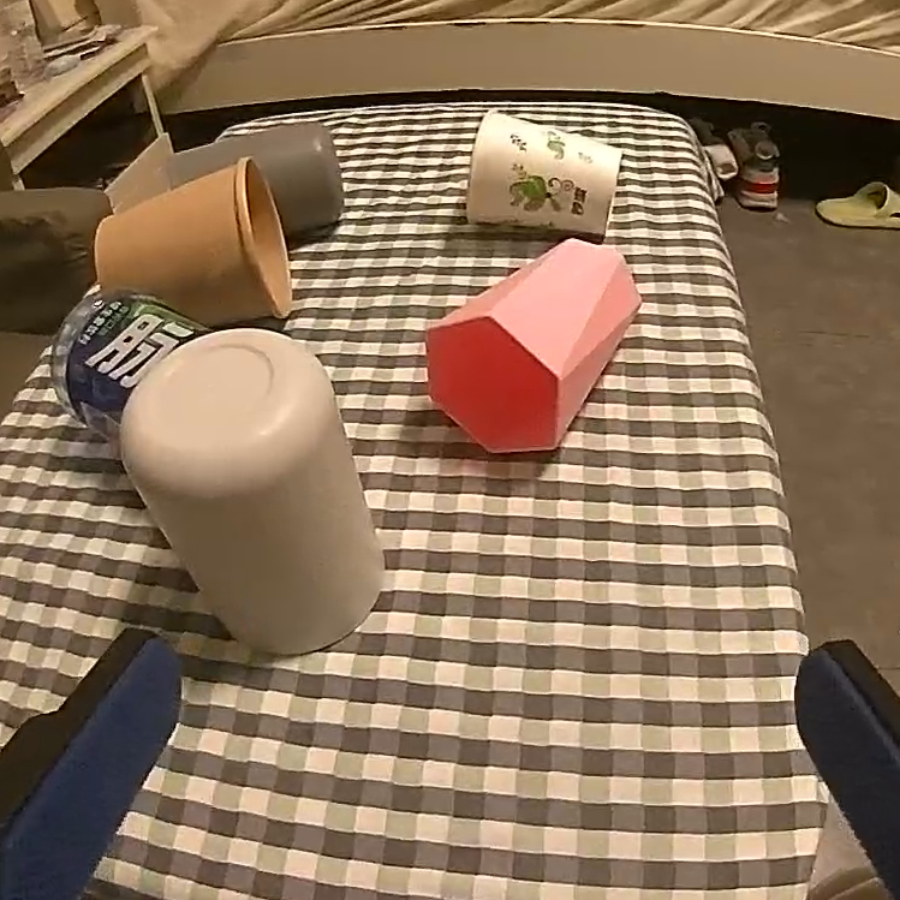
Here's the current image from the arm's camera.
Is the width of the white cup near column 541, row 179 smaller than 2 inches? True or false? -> False
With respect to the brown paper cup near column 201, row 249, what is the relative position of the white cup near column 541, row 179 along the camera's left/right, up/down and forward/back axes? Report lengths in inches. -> 6.6 inches to the right, 2.0 inches up, 2.5 inches forward
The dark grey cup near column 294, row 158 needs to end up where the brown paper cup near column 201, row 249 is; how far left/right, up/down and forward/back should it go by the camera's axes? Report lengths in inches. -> 1.0 inches to the left, 2.9 inches down, 3.0 inches back
